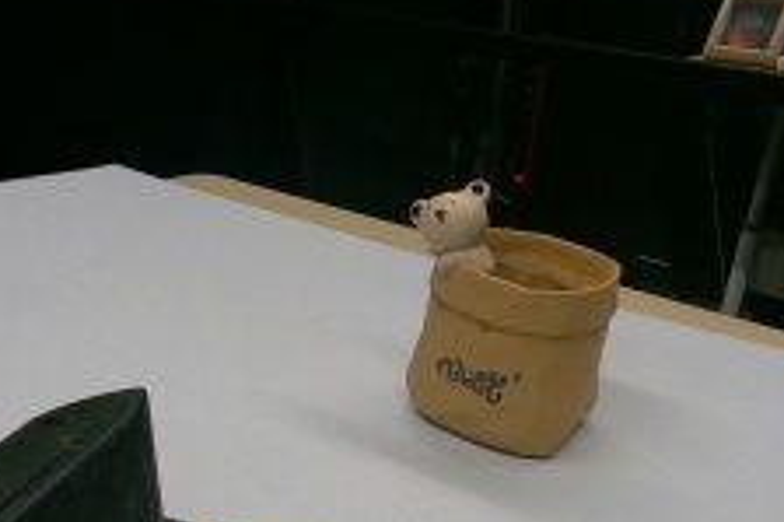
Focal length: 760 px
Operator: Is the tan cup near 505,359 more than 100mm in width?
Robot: nope
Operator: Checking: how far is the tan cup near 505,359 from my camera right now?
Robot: ~302mm
